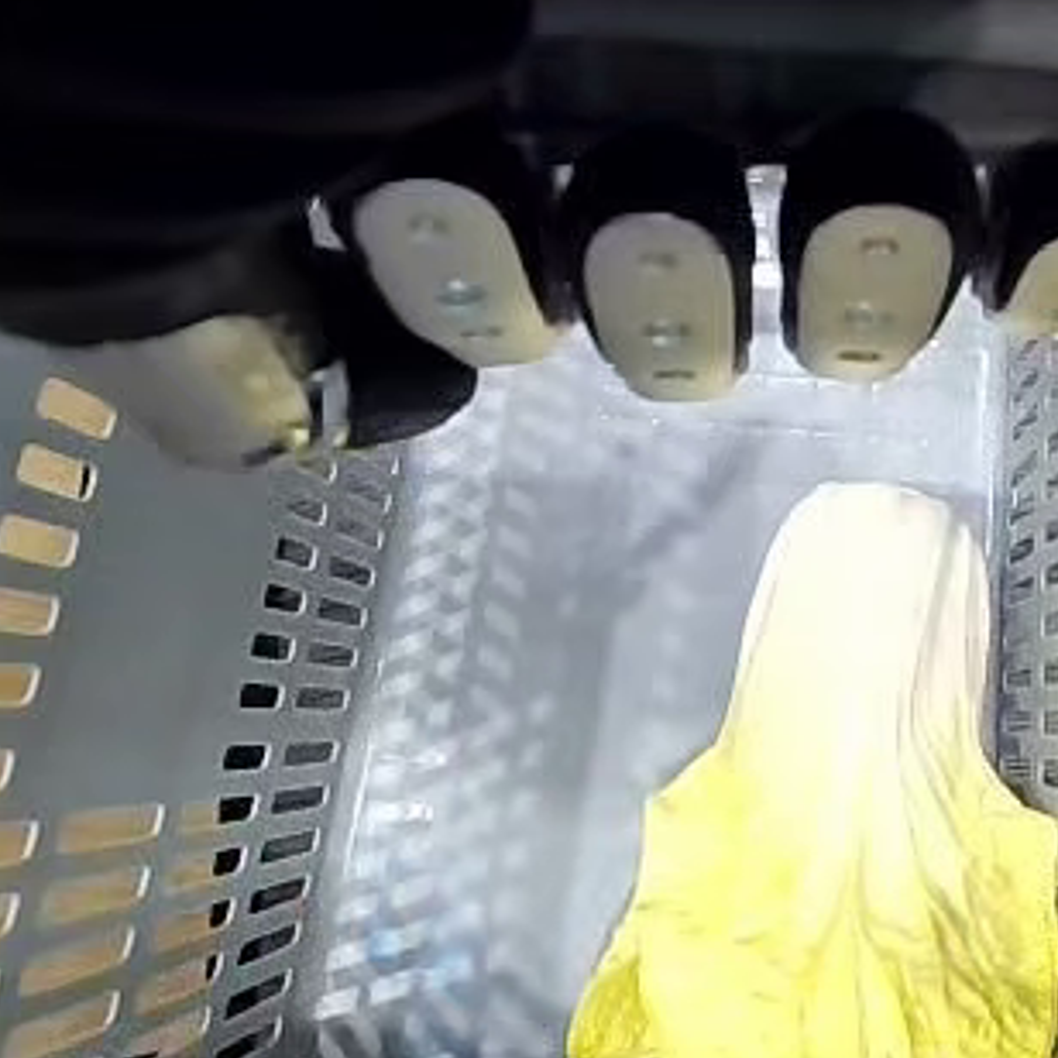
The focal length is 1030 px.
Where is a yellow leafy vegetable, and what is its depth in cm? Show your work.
Pixel: (833, 949)
Opposite edges: (675, 781), (1051, 913)
Apparent size = sqrt((1051 - 675)^2 + (913 - 781)^2) = 398 px
Real size ≈ 10.7 cm
Distance = focal length * real size / apparent size = 1030 * 10.7 / 398 = 27.7 cm
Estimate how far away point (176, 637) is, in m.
0.260
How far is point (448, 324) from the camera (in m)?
0.091
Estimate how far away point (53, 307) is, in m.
0.070
